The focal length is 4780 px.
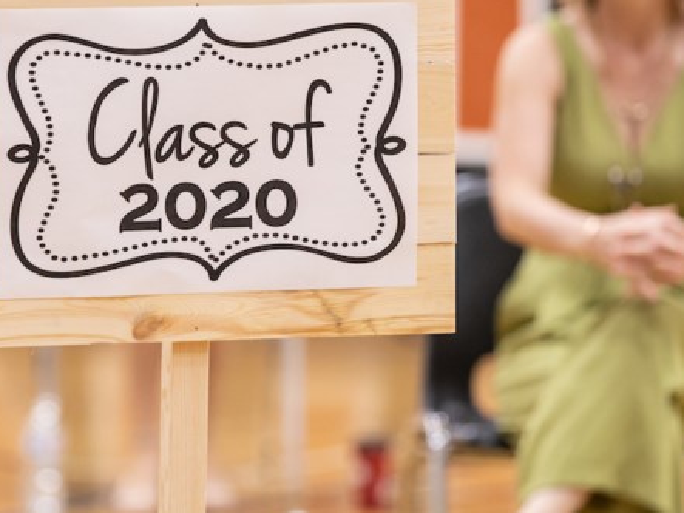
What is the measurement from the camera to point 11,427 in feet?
39.6

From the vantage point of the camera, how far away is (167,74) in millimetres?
4523

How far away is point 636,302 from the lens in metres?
7.16

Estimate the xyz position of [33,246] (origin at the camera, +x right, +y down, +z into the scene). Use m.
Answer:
(-0.29, -0.01, 4.49)

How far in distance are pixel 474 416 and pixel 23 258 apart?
306cm

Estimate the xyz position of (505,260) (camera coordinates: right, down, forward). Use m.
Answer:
(0.27, 0.01, 7.98)

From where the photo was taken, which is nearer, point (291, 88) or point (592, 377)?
point (291, 88)

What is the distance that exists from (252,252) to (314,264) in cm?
7

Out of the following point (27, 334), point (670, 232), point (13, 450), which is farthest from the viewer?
point (13, 450)

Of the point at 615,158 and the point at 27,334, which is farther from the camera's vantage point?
the point at 615,158

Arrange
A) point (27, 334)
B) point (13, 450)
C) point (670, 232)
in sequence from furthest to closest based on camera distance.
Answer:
point (13, 450) > point (670, 232) > point (27, 334)

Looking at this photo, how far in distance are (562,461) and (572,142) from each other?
2.60 feet

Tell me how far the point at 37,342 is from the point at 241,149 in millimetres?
276

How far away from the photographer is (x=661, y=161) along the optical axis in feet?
24.3

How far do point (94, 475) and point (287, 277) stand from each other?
21.4 feet

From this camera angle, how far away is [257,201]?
458cm

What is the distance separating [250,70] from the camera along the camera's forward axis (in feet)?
14.9

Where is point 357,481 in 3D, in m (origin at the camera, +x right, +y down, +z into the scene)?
(0.03, 0.50, 10.55)

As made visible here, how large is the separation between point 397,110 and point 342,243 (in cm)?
14

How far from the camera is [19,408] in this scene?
1255 cm

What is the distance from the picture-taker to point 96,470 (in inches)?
441

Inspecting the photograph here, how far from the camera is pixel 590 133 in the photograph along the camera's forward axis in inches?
294

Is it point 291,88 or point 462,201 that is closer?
point 291,88
